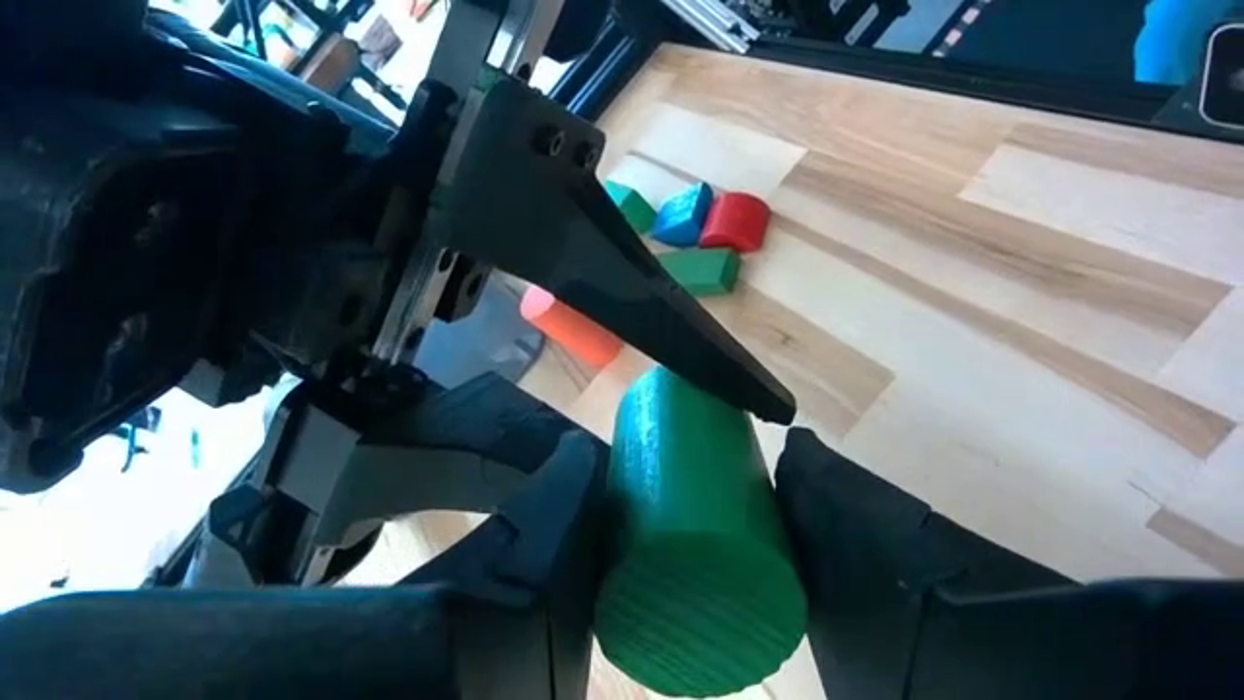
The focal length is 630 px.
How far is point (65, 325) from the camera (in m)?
0.084
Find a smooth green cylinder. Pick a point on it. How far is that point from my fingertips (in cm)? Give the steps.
Where the fingertips would meet: at (686, 466), depth ≈ 11.0 cm
Smooth green cylinder: at (702, 603), depth ≈ 8.2 cm
Forward = object depth − fingertip depth = 8.2 − 11.0 = -2.8 cm
Right of the fingertips ≈ 0.0 cm
Down from the fingertips ≈ 1.3 cm
Distance = √(forward² + right² + down²) = √((-2.8)² + 0.0² + 1.3²) = 3.1 cm
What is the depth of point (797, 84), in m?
0.401
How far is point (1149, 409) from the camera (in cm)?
21.0
